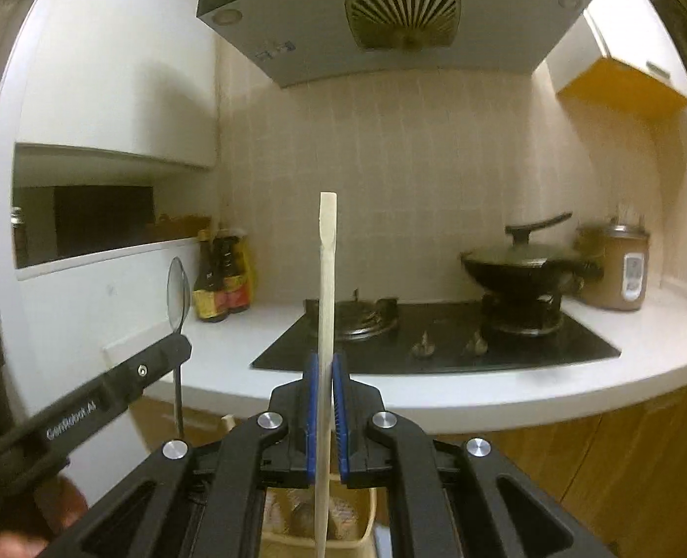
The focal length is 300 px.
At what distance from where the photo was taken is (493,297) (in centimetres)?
66.2

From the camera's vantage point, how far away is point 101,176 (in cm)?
69.7

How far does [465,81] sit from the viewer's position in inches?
31.13

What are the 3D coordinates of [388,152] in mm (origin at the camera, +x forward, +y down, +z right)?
(890, -397, 144)

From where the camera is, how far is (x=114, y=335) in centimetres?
55.2

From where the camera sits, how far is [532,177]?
2.653 feet

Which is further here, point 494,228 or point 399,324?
point 494,228

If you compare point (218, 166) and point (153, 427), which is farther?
point (218, 166)

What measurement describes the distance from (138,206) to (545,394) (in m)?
1.362

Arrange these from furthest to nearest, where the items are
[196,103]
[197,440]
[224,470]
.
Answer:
[196,103], [197,440], [224,470]

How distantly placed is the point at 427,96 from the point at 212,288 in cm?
89.9

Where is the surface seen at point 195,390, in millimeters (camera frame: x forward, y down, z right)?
(460, 195, -257)

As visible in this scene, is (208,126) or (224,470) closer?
(224,470)

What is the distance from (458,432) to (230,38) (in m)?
0.981

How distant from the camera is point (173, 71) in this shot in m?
0.691

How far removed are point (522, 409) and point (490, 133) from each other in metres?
0.826

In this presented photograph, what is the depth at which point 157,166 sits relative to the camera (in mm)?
788

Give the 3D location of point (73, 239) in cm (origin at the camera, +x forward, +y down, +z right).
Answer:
(69.2, -14.1, -88.0)

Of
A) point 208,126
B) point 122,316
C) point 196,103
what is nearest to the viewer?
point 122,316

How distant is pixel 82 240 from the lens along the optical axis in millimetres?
733

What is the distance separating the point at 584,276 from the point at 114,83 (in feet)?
3.465

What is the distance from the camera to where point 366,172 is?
915mm

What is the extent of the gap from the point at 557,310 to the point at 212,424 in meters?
0.805
